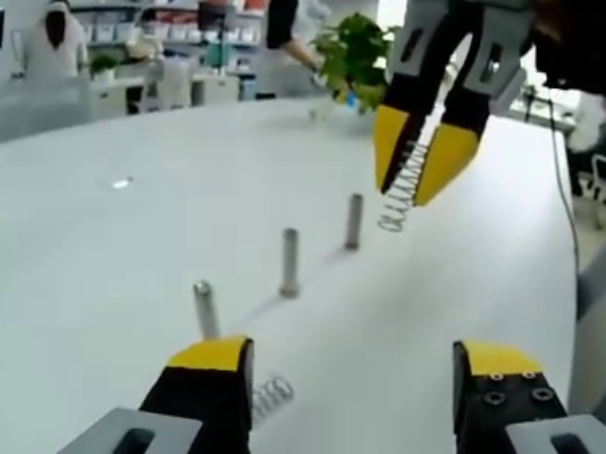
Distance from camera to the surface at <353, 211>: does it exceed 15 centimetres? Yes.
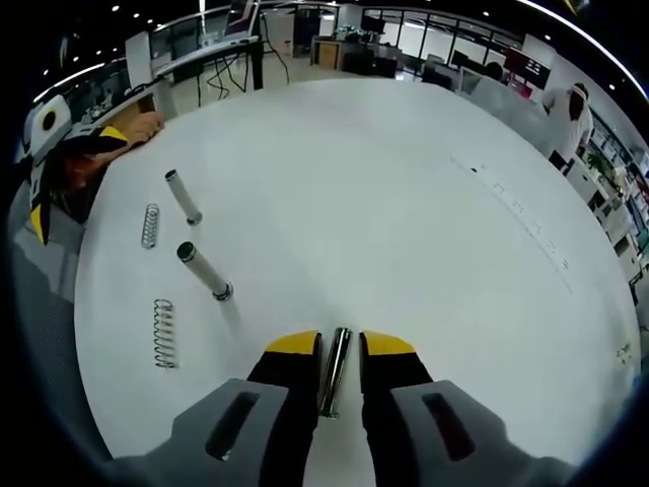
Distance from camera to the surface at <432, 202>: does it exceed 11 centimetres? Yes.
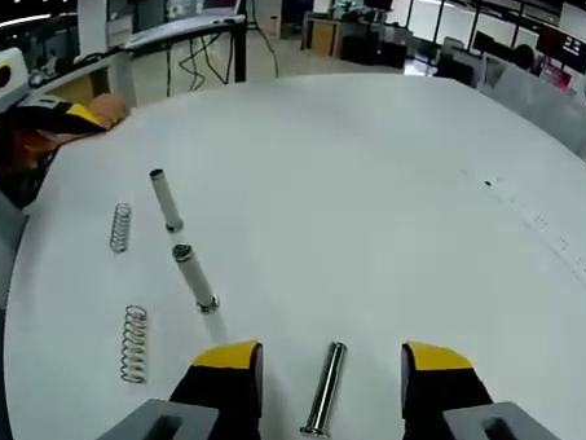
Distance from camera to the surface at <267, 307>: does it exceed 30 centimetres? No.
